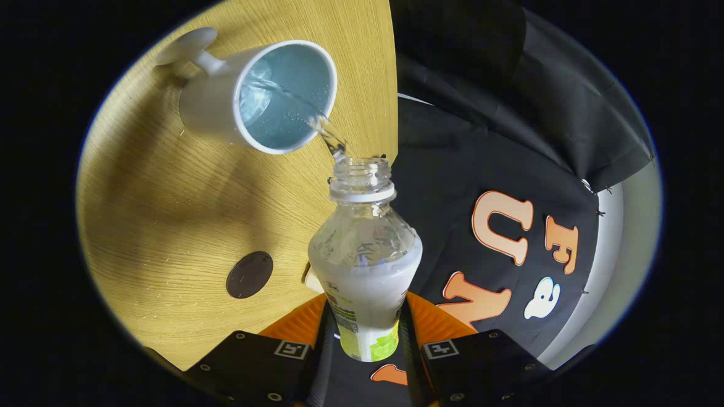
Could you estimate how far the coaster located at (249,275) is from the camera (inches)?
Approx. 10.4 in

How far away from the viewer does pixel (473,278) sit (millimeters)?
Approx. 609 mm

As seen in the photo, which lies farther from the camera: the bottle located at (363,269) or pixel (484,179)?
Pixel (484,179)

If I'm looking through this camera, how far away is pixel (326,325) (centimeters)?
Approx. 9.4 cm

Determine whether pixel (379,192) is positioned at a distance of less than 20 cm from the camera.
Yes

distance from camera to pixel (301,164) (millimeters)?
Approx. 295 mm

